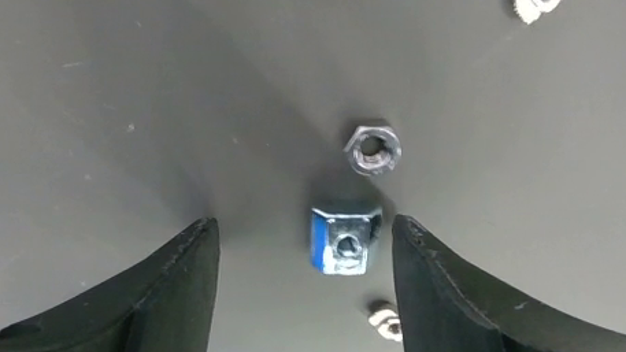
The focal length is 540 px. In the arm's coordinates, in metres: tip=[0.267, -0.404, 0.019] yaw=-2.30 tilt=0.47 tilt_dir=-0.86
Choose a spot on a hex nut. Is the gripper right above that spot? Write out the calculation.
Hex nut: pixel (373, 149)
Spot straight below the gripper: (303, 225)
Error right in the image ≈ 0.018 m
Error up in the image ≈ 0.023 m
Image right, in the arm's axes = (cos(yaw), sin(yaw)) = (cos(-2.30), sin(-2.30)) = (-0.666, -0.746)
Image up, in the arm's axes = (-sin(yaw), cos(yaw)) = (0.746, -0.666)
Move = error right * image right + error up * image up = 0.018 * (-0.666, -0.746) + 0.023 * (0.746, -0.666) = (0.005, -0.029) m
New position = tip + move = (0.267, -0.404) + (0.005, -0.029) = (0.272, -0.433) m
Distance to move = sqrt(0.005^2 + (-0.029)^2) = 0.029 m
Lined up (within 0.02 m)? 0.029 >= 0.02, so no
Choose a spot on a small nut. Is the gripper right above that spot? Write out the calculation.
Small nut: pixel (384, 321)
Spot straight below the gripper: (303, 225)
Error right in the image ≈ 0.024 m
Error up in the image ≈ -0.035 m
Image right, in the arm's axes = (cos(yaw), sin(yaw)) = (cos(-2.30), sin(-2.30)) = (-0.666, -0.746)
Image up, in the arm's axes = (-sin(yaw), cos(yaw)) = (0.746, -0.666)
Move = error right * image right + error up * image up = 0.024 * (-0.666, -0.746) + (-0.035) * (0.746, -0.666) = (-0.042, 0.005) m
New position = tip + move = (0.267, -0.404) + (-0.042, 0.005) = (0.225, -0.399) m
Distance to move = sqrt((-0.042)^2 + 0.005^2) = 0.042 m
Lined up (within 0.02 m)? 0.042 >= 0.02, so no
